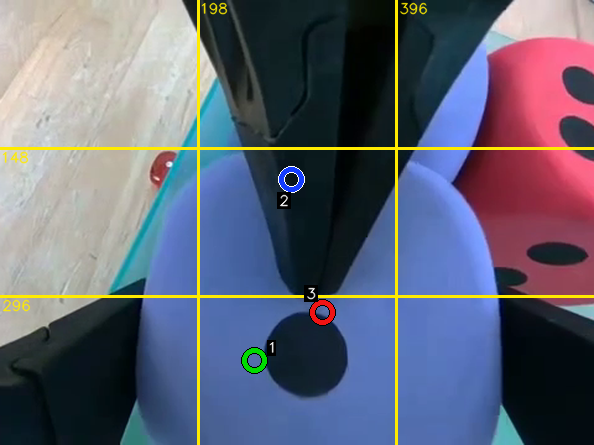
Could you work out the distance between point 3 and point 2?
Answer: Around 3.0 cm.
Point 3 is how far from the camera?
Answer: Around 8.4 cm.
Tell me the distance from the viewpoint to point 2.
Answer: Around 6.9 cm.
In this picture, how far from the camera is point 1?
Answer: Around 8.0 cm.
